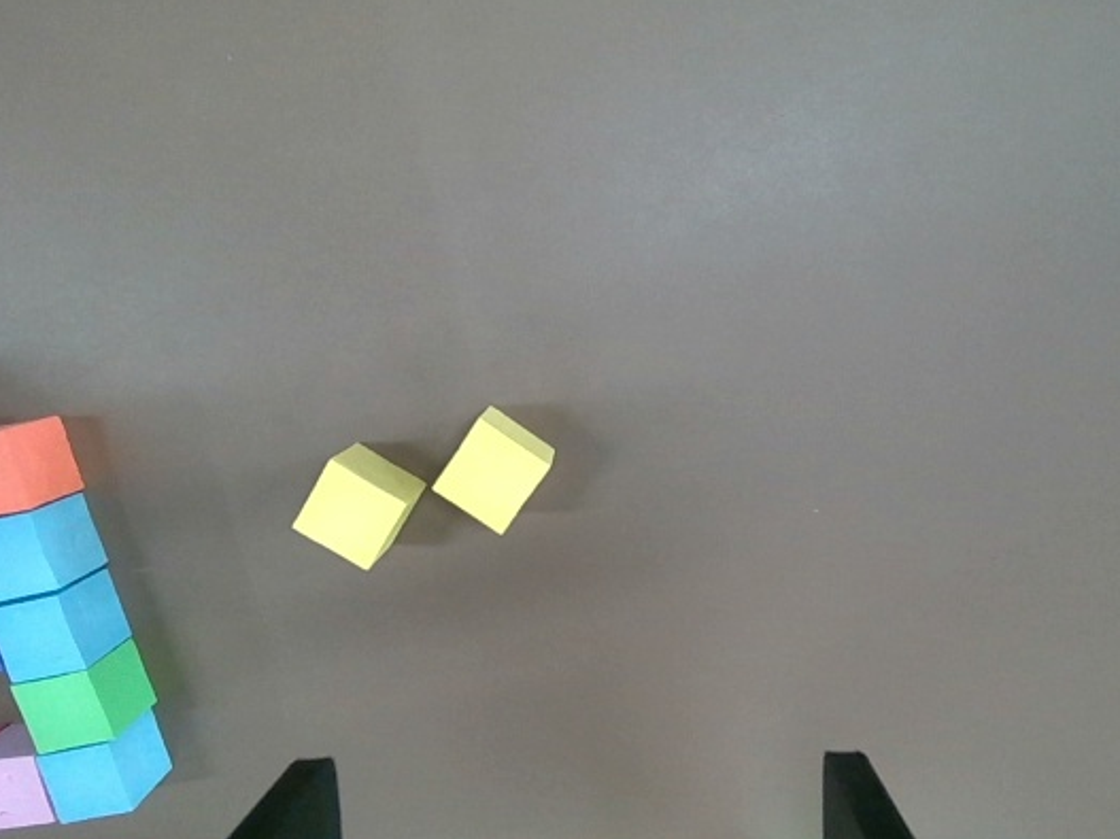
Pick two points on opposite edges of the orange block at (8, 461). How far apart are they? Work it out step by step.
True size ~ 6.0 cm
Opposite edges: (2, 426), (18, 510)
Size in the image = sqrt((18 - 2)**2 + (510 - 426)**2) = 86 px
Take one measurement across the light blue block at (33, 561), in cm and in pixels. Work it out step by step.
True size ~ 6.1 cm
Opposite edges: (20, 514), (42, 593)
Size in the image = sqrt((42 - 20)**2 + (593 - 514)**2) = 82 px
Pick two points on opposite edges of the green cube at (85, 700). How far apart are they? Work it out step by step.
True size ~ 5.7 cm
Opposite edges: (75, 672), (101, 739)
Size in the image = sqrt((101 - 75)**2 + (739 - 672)**2) = 72 px
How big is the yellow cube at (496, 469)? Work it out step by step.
True size ~ 7.2 cm
Opposite edges: (468, 511), (524, 428)
Size in the image = sqrt((524 - 468)**2 + (511 - 428)**2) = 100 px
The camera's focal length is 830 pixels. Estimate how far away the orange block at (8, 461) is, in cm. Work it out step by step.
Depth = focal length * true size / size in the image = 830 * 6.0 / 86 = 57.9 cm
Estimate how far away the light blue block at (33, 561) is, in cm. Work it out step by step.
Depth = focal length * true size / size in the image = 830 * 6.1 / 82 = 61.7 cm
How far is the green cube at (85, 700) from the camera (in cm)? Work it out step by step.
Depth = focal length * true size / size in the image = 830 * 5.7 / 72 = 65.7 cm
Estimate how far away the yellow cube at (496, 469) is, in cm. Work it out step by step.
Depth = focal length * true size / size in the image = 830 * 7.2 / 100 = 59.8 cm
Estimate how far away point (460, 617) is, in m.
0.67
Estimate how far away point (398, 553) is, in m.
0.66
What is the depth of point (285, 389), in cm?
62.5
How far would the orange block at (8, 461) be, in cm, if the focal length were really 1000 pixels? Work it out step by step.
Depth = focal length * true size / size in the image = 1000 * 6.0 / 86 = 69.8 cm
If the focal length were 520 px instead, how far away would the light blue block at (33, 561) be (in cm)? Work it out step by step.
Depth = focal length * true size / size in the image = 520 * 6.1 / 82 = 38.7 cm
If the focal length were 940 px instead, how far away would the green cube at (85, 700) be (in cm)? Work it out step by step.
Depth = focal length * true size / size in the image = 940 * 5.7 / 72 = 74.4 cm
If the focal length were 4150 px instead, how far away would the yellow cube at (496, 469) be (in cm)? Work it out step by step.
Depth = focal length * true size / size in the image = 4150 * 7.2 / 100 = 298.8 cm
